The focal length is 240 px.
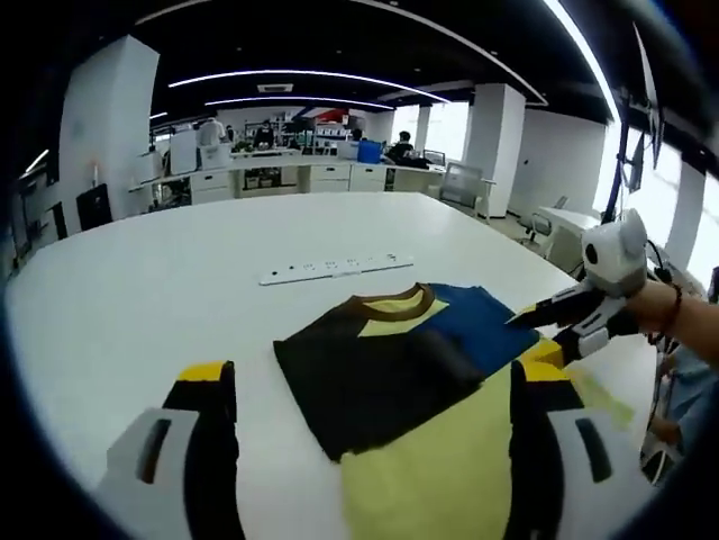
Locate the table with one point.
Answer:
[135,293]

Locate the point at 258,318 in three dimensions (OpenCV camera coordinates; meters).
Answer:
(-0.151, 0.072, 0.292)

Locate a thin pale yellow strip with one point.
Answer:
[607, 396]

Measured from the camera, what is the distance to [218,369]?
0.08m

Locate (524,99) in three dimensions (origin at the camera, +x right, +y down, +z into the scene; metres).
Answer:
(2.866, -3.102, 2.896)

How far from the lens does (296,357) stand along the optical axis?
0.24m

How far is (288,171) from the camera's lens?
429.4 cm

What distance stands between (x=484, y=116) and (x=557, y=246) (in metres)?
2.70

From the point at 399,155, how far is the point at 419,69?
2706 millimetres

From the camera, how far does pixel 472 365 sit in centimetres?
24.8

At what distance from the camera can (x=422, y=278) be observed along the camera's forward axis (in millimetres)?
419

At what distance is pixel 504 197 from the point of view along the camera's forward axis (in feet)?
12.51

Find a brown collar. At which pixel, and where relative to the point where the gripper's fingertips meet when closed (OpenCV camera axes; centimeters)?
[393,304], offset (3.6, 0.4, 21.3)

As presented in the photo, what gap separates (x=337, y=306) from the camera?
0.32 metres

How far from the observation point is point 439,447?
16.2 cm

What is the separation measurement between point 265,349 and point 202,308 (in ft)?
0.45

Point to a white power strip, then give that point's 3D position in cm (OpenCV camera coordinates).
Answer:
[337,268], at (-5.8, 0.4, 42.1)

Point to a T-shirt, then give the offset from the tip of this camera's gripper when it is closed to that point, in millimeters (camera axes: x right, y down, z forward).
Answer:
[369, 368], offset (1, 59, 115)

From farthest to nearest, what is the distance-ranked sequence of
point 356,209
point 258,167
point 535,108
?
point 535,108, point 258,167, point 356,209

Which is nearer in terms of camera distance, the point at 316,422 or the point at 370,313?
the point at 316,422

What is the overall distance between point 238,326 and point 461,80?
5.16m

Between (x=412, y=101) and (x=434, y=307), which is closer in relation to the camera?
(x=434, y=307)
